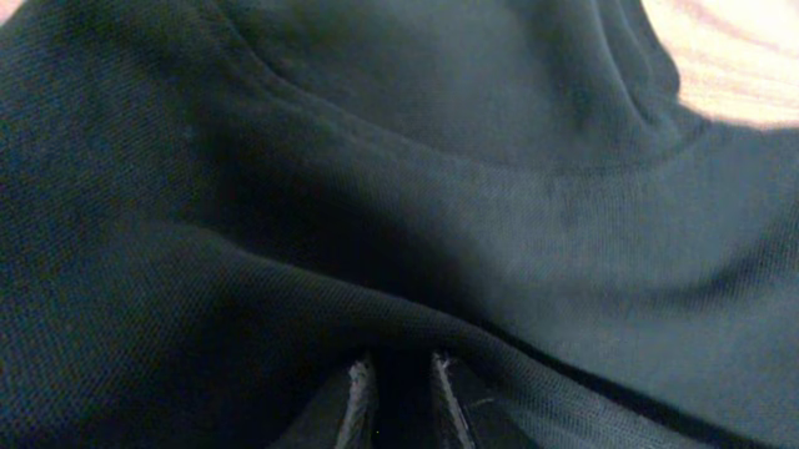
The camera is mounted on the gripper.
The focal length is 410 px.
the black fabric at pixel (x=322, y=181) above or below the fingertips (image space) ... above
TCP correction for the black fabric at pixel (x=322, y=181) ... left: 0.9 inches and up: 1.3 inches
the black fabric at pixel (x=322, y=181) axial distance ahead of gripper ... 1.5 inches
